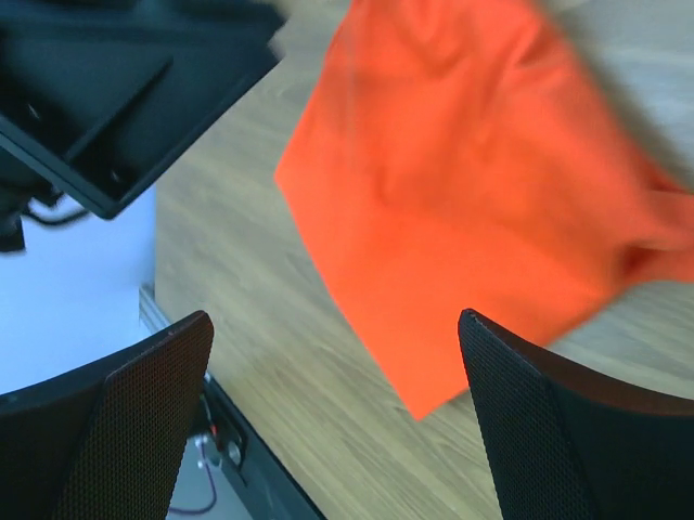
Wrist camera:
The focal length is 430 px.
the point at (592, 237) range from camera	195mm.
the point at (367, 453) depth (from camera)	376mm.
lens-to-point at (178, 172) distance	587mm.
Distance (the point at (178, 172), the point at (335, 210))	372mm.
